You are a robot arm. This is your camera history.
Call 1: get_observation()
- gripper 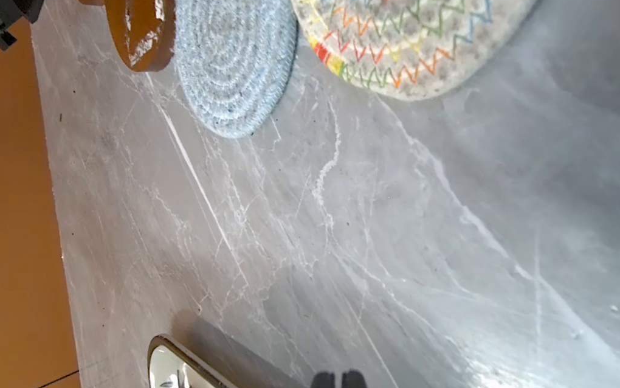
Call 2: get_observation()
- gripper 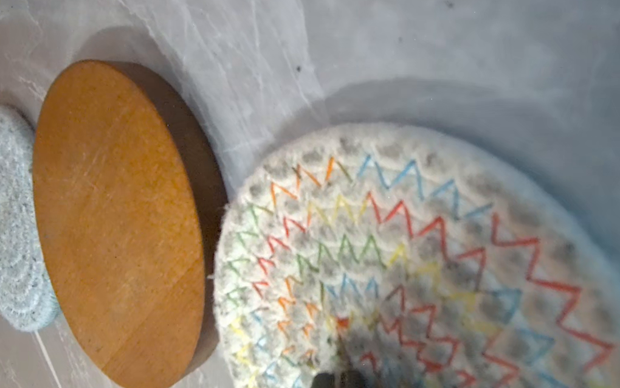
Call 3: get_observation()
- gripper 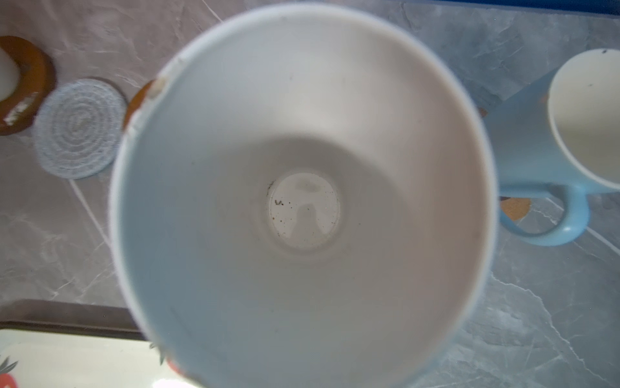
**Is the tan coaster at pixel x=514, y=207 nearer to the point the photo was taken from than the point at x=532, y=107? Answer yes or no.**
No.

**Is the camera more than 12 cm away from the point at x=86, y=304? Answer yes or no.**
Yes.

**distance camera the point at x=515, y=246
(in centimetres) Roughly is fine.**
About 23 cm.

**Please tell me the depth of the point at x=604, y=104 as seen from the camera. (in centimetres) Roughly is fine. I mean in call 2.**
About 6 cm.

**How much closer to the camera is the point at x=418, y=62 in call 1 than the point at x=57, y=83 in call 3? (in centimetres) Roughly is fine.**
13 cm.

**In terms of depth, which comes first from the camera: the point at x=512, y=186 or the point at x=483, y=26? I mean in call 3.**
The point at x=512, y=186.

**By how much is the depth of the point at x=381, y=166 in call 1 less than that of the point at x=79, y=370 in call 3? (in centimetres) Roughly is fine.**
6 cm.

